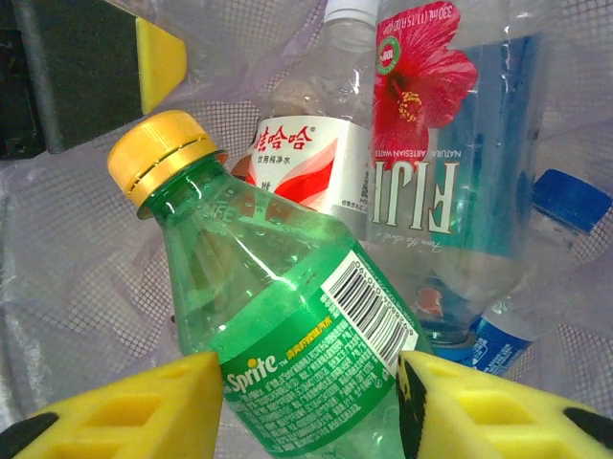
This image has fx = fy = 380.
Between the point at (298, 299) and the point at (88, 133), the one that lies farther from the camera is the point at (88, 133).
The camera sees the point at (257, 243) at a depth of 8.5 centimeters.
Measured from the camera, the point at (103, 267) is 18.1 centimeters away.
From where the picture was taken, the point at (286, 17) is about 17.7 centimeters away.
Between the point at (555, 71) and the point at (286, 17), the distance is 11.8 centimeters.
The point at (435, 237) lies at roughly 12.9 centimeters from the camera.
